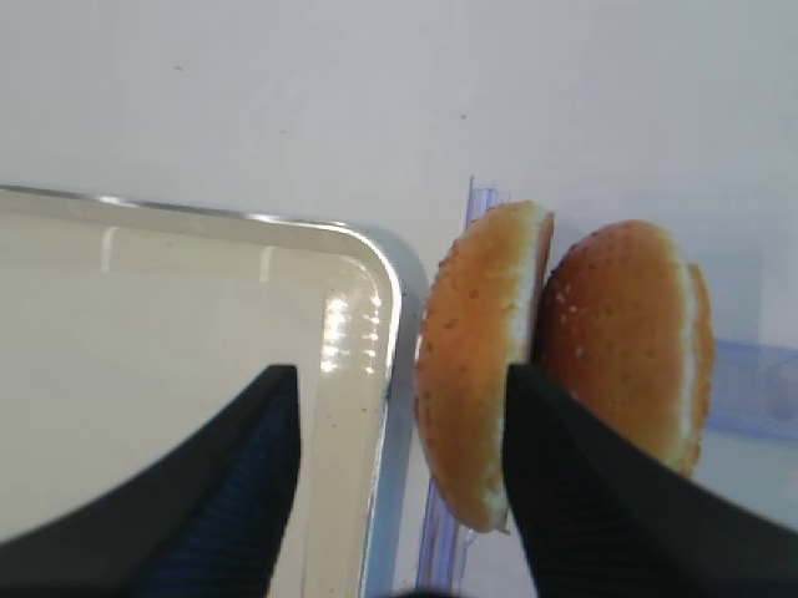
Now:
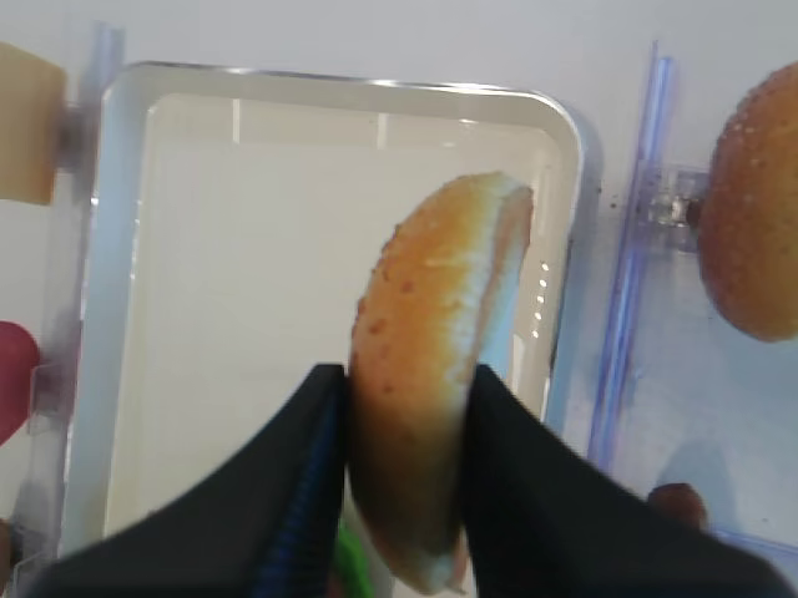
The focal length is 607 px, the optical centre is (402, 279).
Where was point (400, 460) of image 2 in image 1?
moved
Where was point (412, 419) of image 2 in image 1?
moved
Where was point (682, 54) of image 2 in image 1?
[501, 184]
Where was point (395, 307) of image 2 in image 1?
moved
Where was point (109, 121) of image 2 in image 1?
out of view
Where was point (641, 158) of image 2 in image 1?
hidden
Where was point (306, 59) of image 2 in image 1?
[85, 164]
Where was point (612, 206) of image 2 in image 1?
hidden
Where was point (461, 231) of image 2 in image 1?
moved
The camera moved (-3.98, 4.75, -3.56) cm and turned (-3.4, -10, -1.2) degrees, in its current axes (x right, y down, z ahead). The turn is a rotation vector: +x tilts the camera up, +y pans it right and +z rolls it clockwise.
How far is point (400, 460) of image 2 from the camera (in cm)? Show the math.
Same point in image 1: it moved, so can't triangulate
Estimated depth ~ 10.3 cm
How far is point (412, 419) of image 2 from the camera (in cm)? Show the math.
Same point in image 1: it moved, so can't triangulate
Estimated depth ~ 10.1 cm
